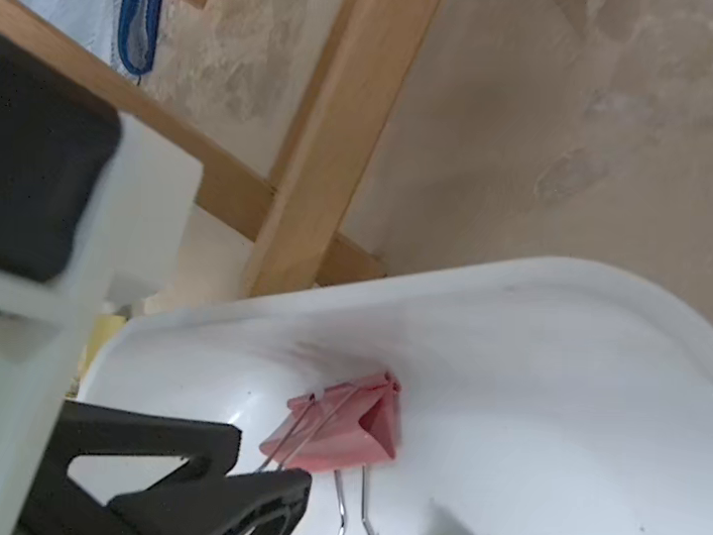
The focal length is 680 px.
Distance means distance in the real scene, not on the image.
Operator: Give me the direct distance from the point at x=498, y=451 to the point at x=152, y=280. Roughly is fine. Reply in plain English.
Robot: About 5 inches, straight-line.
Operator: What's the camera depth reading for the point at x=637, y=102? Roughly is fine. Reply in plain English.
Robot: The point at x=637, y=102 sits about 8 inches away.
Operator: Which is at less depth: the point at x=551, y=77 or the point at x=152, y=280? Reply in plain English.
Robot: The point at x=152, y=280 is in front.
